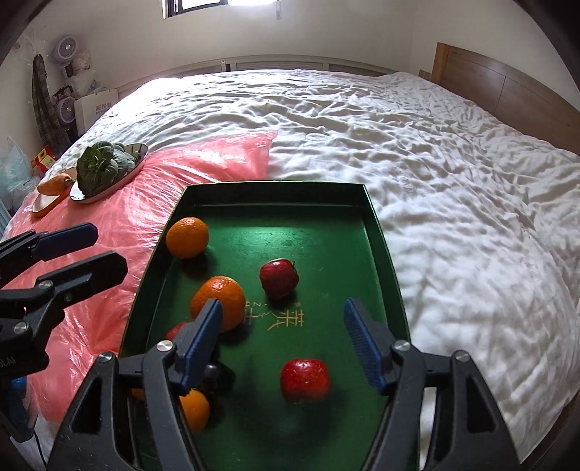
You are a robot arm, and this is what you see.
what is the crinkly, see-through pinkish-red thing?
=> a plastic sheet or bag
Where along the depth axis is the spot at pixel (168, 209), counting from the camera? Answer in a sentence.
=> From the viewpoint of this photo, the spot at pixel (168, 209) is 0.256 m away.
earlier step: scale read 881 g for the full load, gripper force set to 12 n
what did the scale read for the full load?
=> 881 g
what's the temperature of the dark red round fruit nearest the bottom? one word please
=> unknown
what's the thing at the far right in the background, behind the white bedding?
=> a wooden headboard or panel
